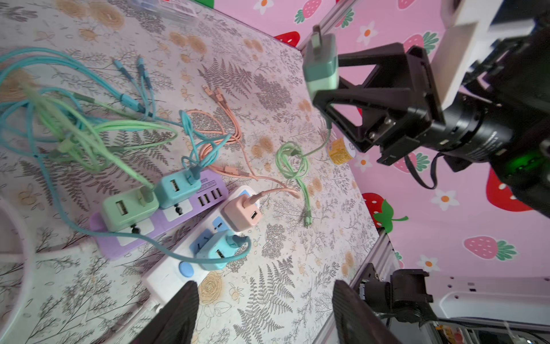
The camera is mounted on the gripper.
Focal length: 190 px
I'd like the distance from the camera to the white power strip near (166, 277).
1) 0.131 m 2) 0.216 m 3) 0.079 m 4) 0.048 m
2)
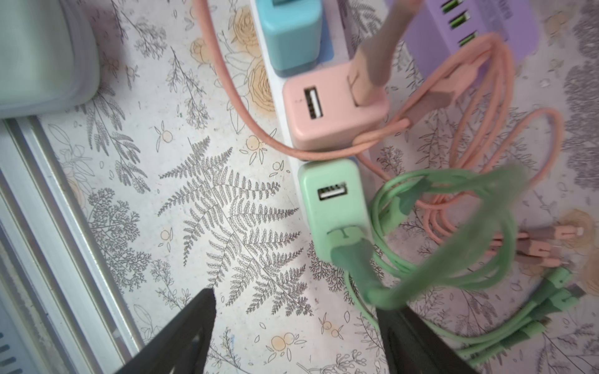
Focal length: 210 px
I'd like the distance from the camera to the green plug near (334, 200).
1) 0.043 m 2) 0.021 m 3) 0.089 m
3)
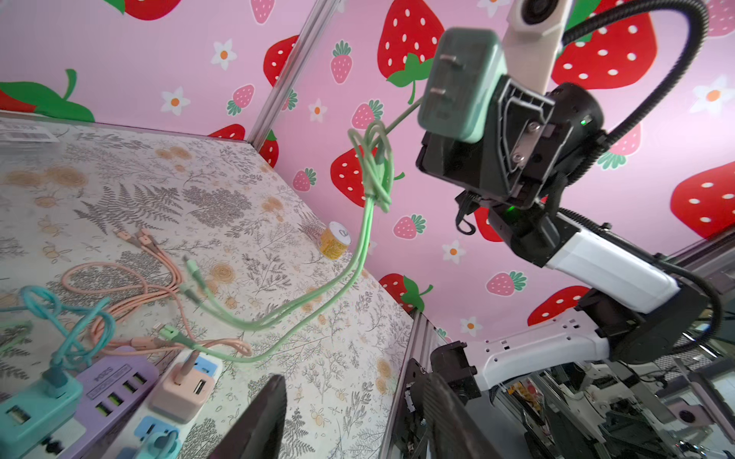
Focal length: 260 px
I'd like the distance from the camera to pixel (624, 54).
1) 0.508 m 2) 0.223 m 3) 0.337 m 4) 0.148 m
1)
